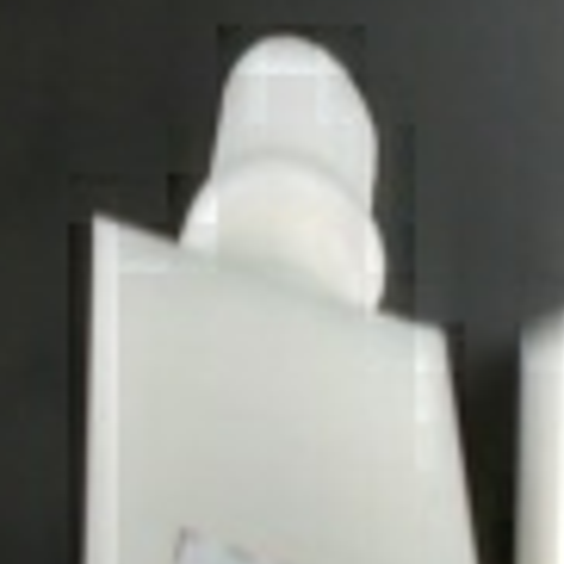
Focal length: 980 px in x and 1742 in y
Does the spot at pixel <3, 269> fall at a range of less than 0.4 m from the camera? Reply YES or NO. YES
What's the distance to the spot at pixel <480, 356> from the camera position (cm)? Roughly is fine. roughly 25 cm
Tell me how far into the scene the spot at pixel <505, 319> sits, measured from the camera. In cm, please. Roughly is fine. roughly 26 cm
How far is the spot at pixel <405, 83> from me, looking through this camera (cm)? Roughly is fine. roughly 26 cm
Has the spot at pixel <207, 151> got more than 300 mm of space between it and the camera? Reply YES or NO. NO
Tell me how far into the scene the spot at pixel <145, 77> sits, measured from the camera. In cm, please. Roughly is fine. roughly 25 cm
